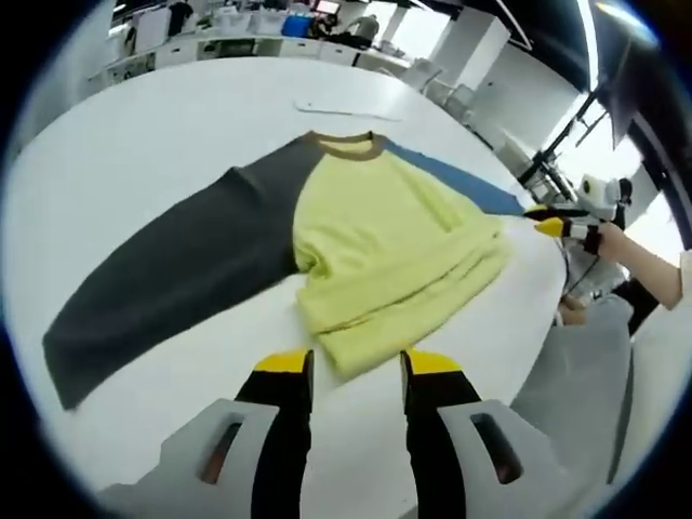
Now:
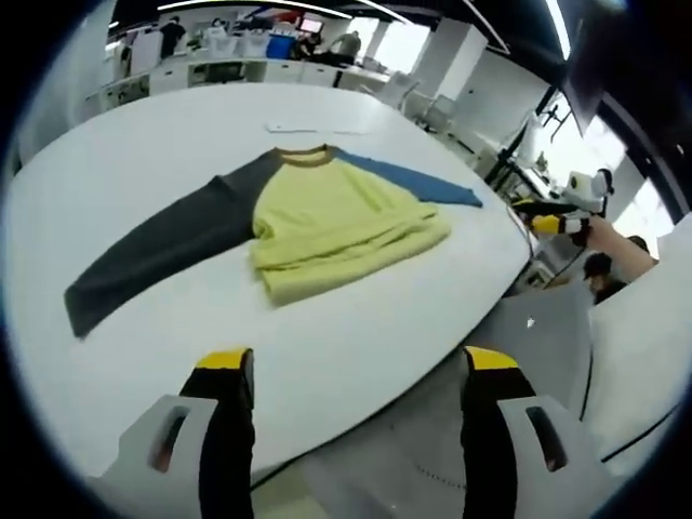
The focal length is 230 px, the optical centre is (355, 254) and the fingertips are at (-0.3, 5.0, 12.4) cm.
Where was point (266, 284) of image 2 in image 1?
[326, 351]
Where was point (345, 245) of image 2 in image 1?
[425, 284]
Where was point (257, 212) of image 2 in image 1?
[299, 230]
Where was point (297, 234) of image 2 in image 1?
[364, 269]
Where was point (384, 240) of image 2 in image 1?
[461, 272]
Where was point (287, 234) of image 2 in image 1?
[349, 269]
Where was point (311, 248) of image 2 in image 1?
[384, 290]
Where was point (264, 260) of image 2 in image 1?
[324, 318]
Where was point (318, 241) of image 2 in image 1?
[393, 280]
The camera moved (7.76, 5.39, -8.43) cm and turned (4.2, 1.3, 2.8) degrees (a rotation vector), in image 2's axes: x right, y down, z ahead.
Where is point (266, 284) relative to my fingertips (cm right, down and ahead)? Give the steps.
In image 1: (326, 351)
Lens distortion: small
Without the rotation = (326, 351) rotated by (-4.2, -1.3, -2.8) degrees = (325, 373)
Disparity in y = 373 - 284 = 89 px
Pixels from centre = 373 - 254 = 119 px
Depth = (focal length · move down - pixels from centre · move ahead) / disparity = (230 · 5.39 - 119 · (-8.43)) / 89 = (1239.7 - (-1003.17)) / 89 = 2242.87 / 89 = 25.2 cm
Right of the camera ≈ -10.4 cm
Down from the camera ≈ 3.5 cm
Offset = (right, down, depth) - fingertips = (-10.4, 3.5, 25.2) - (-0.3, 5.0, 12.4) = (-10.1, -1.5, 12.8) cm
Between the fingers? no
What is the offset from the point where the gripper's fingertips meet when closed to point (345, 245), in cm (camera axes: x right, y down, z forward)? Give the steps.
In image 1: (425, 284)
Lens distortion: small
Without the rotation = (425, 284) rotated by (-4.2, -1.3, -2.8) degrees = (422, 298)
Disparity in x = 422 - 345 = 77 px
Pixels from centre = 422 - 355 = 67 px
Depth = (focal length · move right - pixels from centre · move ahead) / disparity = (230 · 7.76 - 67 · (-8.43)) / 77 = (1784.8 - (-564.81)) / 77 = 2349.61 / 77 = 30.5 cm
Right of the camera = (x - centre x) · depth / focal length = (345 - 355) · 30.5 / 230 = -1.3 cm
Down from the camera = (y - centre y) · depth / focal length = (245 - 254) · 30.5 / 230 = -1.2 cm
Offset = (right, down, depth) - fingertips = (-1.3, -1.2, 30.5) - (-0.3, 5.0, 12.4) = (-1.0, -6.2, 18.1) cm
Between the fingers? no
